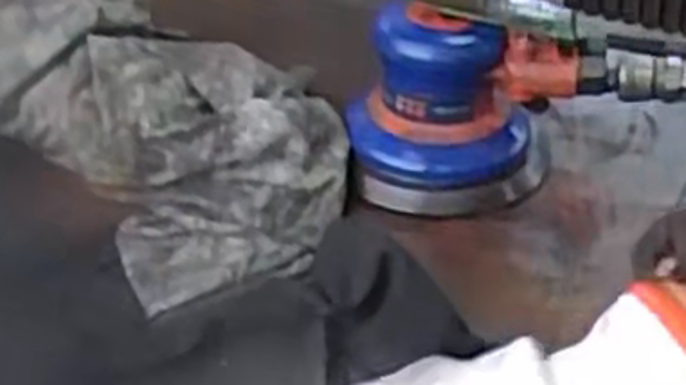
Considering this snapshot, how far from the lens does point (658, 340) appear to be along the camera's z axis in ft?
1.245

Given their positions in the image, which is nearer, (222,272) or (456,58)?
(222,272)

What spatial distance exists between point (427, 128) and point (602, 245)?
0.104 m

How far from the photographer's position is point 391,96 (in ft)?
1.984

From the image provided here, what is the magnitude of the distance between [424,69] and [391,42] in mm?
22

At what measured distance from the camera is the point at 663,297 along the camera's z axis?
0.390 m

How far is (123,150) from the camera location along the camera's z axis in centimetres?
56.5

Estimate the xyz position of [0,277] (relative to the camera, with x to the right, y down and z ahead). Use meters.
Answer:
(-0.154, 0.038, 0.545)

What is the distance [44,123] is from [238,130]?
105 mm

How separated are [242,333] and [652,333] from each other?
0.623 feet

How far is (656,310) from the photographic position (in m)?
0.388

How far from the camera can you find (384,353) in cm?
50.5

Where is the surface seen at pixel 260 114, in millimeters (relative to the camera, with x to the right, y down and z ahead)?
(-40, -38, 585)

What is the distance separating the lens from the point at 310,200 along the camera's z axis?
0.585 m

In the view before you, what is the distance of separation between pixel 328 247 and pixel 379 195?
102mm

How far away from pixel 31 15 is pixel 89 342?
231 millimetres

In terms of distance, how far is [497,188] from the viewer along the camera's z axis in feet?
1.995

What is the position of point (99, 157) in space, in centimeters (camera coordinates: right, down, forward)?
(-11.5, -1.7, 56.9)

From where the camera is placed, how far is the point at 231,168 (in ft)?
1.911

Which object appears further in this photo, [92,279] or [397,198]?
[397,198]
